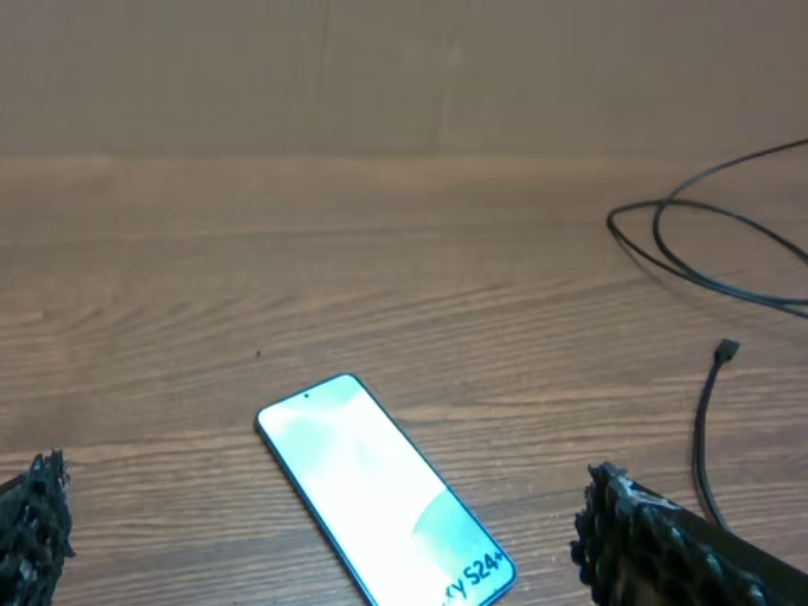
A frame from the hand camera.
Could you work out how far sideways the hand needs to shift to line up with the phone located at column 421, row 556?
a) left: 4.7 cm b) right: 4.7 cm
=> b
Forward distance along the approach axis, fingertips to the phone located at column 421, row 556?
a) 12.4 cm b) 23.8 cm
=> a
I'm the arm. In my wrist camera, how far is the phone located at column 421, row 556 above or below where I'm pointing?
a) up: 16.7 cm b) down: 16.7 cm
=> b
